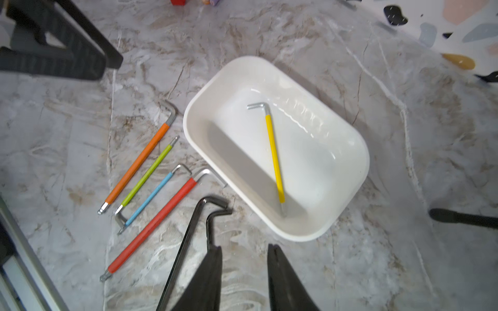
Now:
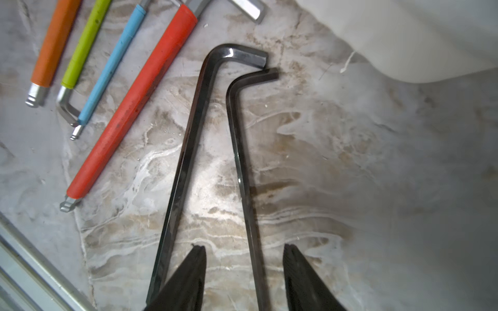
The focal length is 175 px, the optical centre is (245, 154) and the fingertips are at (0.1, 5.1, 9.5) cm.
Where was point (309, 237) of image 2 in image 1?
[243, 303]
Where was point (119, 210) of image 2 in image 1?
[135, 282]
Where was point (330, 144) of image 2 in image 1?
[255, 249]
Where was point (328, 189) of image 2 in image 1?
[254, 274]
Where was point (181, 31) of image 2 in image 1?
[189, 186]
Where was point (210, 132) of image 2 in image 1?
[196, 237]
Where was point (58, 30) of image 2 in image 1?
[128, 177]
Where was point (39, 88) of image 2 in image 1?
[107, 205]
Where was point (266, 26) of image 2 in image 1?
[228, 188]
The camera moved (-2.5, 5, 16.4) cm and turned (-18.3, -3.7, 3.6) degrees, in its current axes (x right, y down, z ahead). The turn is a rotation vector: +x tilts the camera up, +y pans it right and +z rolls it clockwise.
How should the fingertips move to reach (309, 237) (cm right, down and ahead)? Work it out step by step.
In image 1: (243, 303)
Lens distortion: small
With the camera's turn undone = (243, 303) rotated by (18.3, 3.7, -3.6) degrees = (260, 225)
Shift in x = 260 − 309 = -49 px
Pixels from centre = 260 − 245 = 15 px
Depth = (focal length × move right − pixels from centre × move ahead) ÷ shift = (175 × (-2.5) − 15 × 16.4) ÷ (-49) = (-437.5 − 246) ÷ (-49) = -683.5 ÷ (-49) = 13.9 cm
Right of the camera ≈ 5.1 cm
Down from the camera ≈ 6.2 cm
Offset = (right, down, depth) − fingertips = (5.1, 6.2, 13.9) − (0.1, 5.1, 9.5) = (5.0, 1.1, 4.4) cm
If I closed now, would that point be between the fingertips? no
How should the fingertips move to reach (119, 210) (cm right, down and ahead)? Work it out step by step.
In image 1: (135, 282)
Lens distortion: small
With the camera's turn undone = (135, 282) rotated by (18.3, 3.7, -3.6) degrees = (170, 213)
Shift in x = 170 − 119 = 51 px
Pixels from centre = 170 − 245 = -75 px
Depth = (focal length × move right − pixels from centre × move ahead) ÷ shift = (175 × (-2.5) − (-75) × 16.4) ÷ 51 = (-437.5 − (-1230)) ÷ 51 = 792.5 ÷ 51 = 15.5 cm
Right of the camera ≈ -11.1 cm
Down from the camera ≈ 4.7 cm
Offset = (right, down, depth) − fingertips = (-11.1, 4.7, 15.5) − (0.1, 5.1, 9.5) = (-11.2, -0.4, 6.0) cm
If I closed now, would that point be between the fingertips? no
